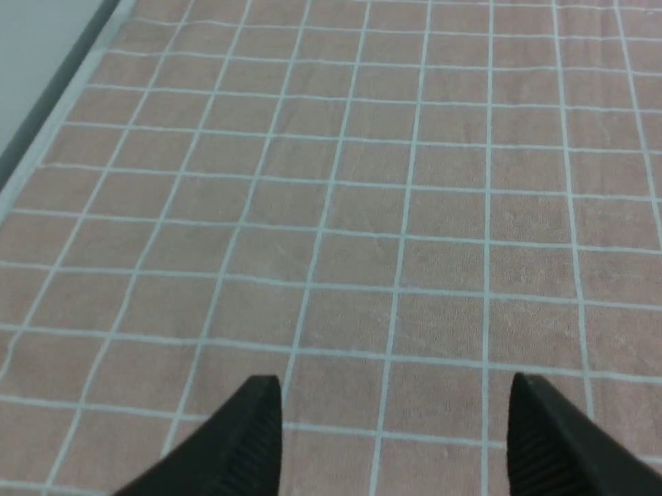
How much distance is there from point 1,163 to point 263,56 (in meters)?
0.196

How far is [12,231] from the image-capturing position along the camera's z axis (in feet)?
1.294

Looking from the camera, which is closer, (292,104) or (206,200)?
(206,200)

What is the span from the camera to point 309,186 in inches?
15.53

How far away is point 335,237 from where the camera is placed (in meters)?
0.368

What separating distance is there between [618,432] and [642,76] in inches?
10.31

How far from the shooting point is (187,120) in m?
0.440

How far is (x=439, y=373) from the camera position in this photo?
1.020 ft

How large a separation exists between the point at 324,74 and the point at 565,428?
399 millimetres

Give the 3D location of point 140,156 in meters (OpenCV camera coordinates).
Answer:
(-0.126, -0.061, 0.424)

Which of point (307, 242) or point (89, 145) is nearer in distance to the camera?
point (307, 242)

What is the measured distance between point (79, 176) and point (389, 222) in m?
0.205

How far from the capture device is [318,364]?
0.321 metres

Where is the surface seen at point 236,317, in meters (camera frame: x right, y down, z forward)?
(-0.051, 0.038, 0.342)

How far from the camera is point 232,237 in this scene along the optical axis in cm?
37.5

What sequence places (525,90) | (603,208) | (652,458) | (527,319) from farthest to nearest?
(525,90) → (603,208) → (527,319) → (652,458)

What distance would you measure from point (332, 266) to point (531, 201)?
0.127 m

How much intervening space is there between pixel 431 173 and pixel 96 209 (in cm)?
21.0

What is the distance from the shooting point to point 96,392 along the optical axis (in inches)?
12.68

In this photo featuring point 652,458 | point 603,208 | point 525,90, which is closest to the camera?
point 652,458

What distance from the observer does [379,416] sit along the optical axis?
0.987 feet

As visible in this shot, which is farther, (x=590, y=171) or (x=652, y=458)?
(x=590, y=171)

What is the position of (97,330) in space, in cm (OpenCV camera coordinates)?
(-12.5, 4.5, 34.6)
